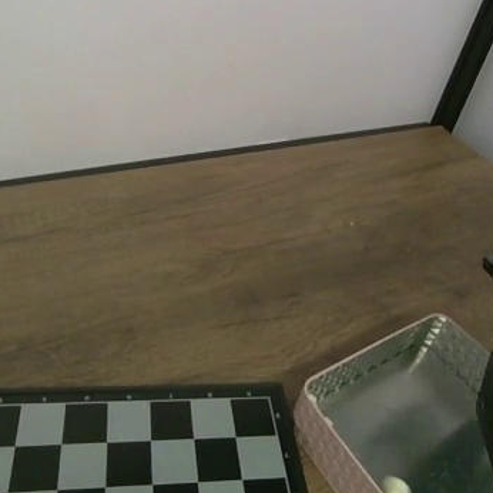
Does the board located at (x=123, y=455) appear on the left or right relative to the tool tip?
left
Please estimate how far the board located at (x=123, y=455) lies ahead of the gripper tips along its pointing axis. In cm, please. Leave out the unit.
20.4
